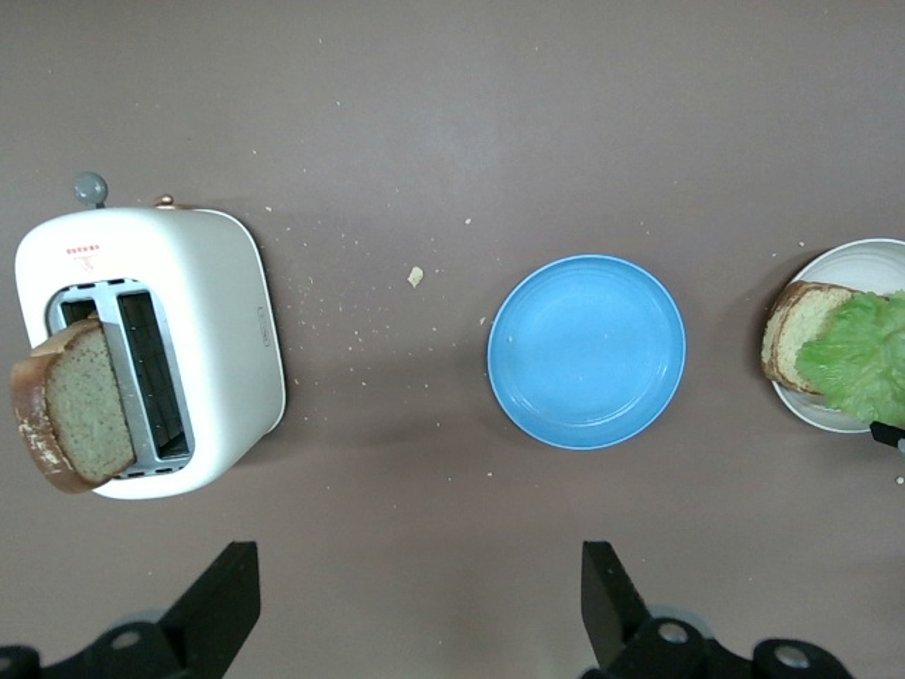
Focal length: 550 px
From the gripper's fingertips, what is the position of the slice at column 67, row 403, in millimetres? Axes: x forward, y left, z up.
189, 243, 24

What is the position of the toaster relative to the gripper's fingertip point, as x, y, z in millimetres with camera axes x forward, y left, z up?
229, 195, 110

